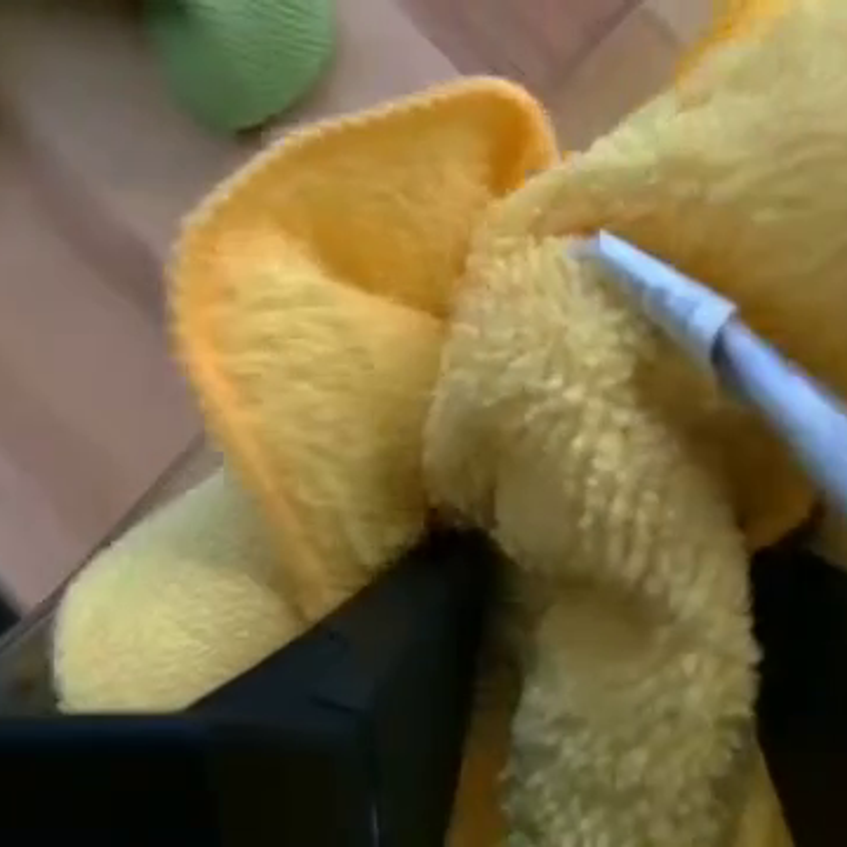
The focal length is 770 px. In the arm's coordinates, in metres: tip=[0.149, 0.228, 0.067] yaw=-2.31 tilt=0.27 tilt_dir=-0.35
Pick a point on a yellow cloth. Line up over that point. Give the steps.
Yellow cloth: pixel (761, 307)
Where the gripper would land: (613, 556)
Gap right in the picture ≈ 0.015 m
Gap up in the picture ≈ 0.034 m
Picture right, in the arm's axes = (cos(yaw), sin(yaw)) = (cos(-2.31), sin(-2.31)) = (-0.674, -0.739)
Picture up, in the arm's axes = (-sin(yaw), cos(yaw)) = (0.739, -0.674)
Move = gap right × picture right + gap up × picture up = 0.015 × (-0.674, -0.739) + 0.034 × (0.739, -0.674) = (0.015, -0.034) m
Goal = tip + move = (0.149, 0.228) + (0.015, -0.034) = (0.164, 0.194) m
Distance to move = √(0.015² + (-0.034)²) = 0.037 m
Already lined up (within 0.02 m)? 0.037 ≥ 0.02, so no
